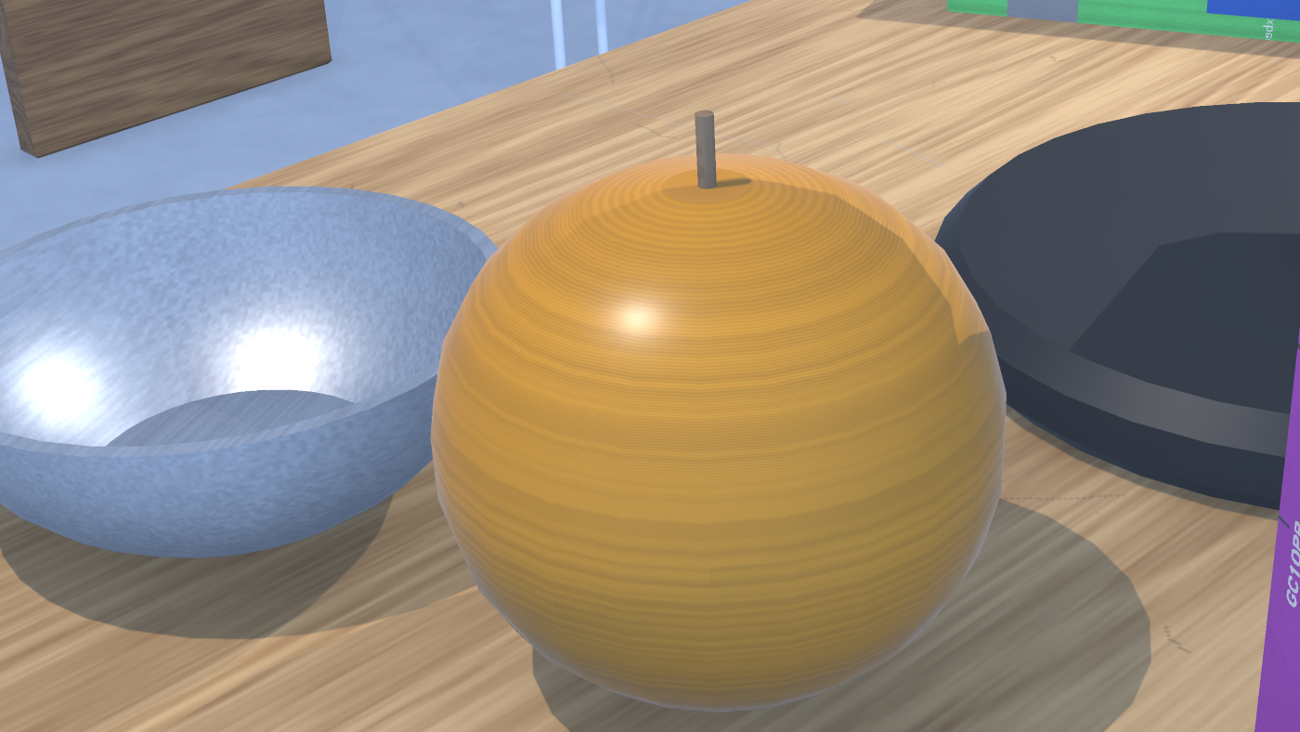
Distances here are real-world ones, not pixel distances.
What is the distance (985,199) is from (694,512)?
0.173 meters

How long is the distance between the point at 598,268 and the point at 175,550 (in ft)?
0.316

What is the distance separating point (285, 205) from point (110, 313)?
0.038 m

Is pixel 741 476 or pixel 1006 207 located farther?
pixel 1006 207

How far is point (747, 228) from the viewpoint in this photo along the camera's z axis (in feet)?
0.844

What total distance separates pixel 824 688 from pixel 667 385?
0.172 ft

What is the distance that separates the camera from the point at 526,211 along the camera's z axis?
45.1cm

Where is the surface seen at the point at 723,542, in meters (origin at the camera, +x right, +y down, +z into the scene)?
(0.009, 0.022, 0.246)

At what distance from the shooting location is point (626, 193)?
0.269 metres

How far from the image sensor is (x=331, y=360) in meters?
0.374

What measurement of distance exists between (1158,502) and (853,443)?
0.103 meters

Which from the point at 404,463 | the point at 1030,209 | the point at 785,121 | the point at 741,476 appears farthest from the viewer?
the point at 785,121

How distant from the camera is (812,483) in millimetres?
246

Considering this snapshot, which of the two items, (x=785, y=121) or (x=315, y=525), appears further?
(x=785, y=121)

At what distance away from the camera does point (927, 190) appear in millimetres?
449

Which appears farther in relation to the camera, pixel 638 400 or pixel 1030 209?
pixel 1030 209

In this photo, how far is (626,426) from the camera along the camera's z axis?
0.807 feet

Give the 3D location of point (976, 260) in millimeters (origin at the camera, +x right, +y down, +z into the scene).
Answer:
(61, -20, 374)

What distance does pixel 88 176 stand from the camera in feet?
7.002

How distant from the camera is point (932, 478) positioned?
25.4cm

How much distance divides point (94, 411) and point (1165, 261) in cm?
19.8

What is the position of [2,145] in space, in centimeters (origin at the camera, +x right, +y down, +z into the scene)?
(-72.4, -24.7, 223.2)

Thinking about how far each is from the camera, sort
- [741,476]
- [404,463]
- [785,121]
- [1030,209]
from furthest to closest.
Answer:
1. [785,121]
2. [1030,209]
3. [404,463]
4. [741,476]
